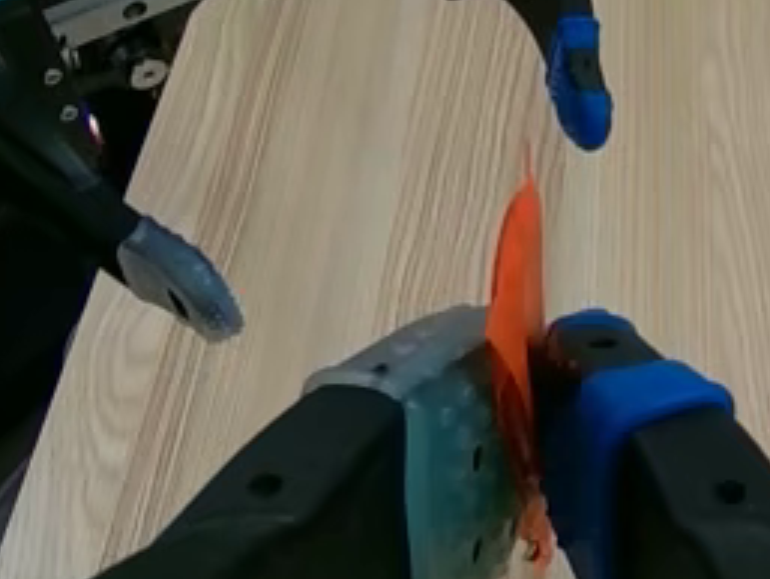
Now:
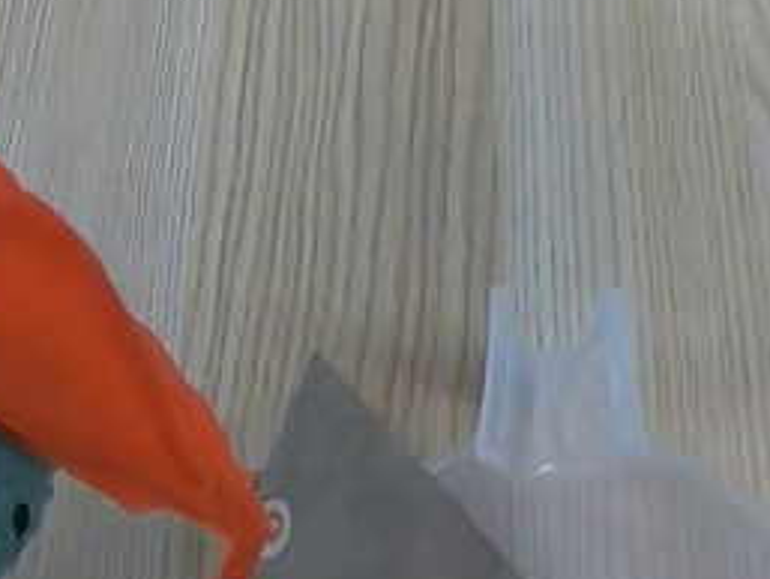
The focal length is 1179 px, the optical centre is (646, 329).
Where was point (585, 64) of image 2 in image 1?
hidden
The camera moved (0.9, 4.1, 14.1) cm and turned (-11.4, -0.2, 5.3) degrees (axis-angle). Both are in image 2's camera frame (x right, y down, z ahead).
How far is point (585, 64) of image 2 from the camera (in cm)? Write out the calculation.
Same point in image 1: hidden, so can't triangulate
Depth: about 35.3 cm
